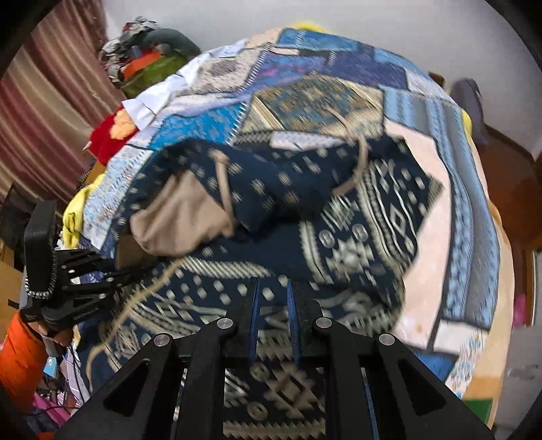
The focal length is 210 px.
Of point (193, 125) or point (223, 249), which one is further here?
point (193, 125)

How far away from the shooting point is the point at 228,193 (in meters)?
0.194

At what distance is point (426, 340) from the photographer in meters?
0.122

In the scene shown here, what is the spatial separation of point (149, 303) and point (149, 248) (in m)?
0.061

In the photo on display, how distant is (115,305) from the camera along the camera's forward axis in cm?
18.8

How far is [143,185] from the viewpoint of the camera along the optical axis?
0.676 ft

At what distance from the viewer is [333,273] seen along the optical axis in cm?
16.6

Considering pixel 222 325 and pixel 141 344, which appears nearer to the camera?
pixel 222 325

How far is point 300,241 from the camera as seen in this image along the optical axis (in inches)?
7.64

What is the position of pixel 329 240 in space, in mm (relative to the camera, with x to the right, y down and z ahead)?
(51, 11, 183)

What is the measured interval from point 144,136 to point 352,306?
0.577 metres

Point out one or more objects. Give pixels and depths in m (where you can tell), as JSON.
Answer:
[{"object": "tan drawcord", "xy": [356, 169], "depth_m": 0.199}, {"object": "striped curtain", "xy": [44, 112]}]

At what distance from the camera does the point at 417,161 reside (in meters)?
0.202

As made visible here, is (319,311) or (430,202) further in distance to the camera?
(430,202)

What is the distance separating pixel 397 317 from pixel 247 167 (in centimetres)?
19.2

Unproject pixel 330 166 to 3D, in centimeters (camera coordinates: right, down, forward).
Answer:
(5.9, -6.4, 20.4)

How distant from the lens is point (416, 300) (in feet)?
0.472

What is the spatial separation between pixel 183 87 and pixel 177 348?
0.789 metres
